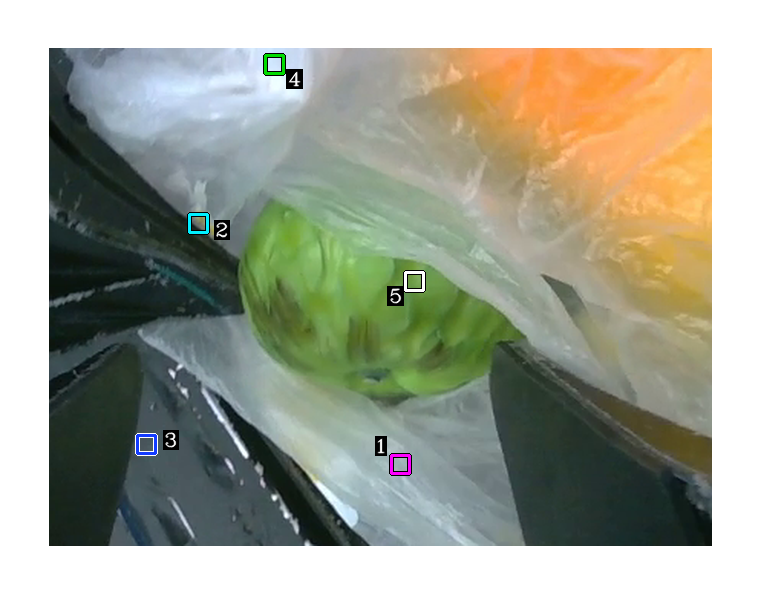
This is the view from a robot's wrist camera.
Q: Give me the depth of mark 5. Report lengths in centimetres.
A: 15.1 cm
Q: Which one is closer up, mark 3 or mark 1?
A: Mark 1
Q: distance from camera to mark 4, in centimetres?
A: 14.5 cm
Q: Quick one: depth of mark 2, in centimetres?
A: 18.8 cm
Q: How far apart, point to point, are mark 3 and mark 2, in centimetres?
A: 10.6 cm
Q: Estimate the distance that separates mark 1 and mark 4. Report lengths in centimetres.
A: 11.8 cm
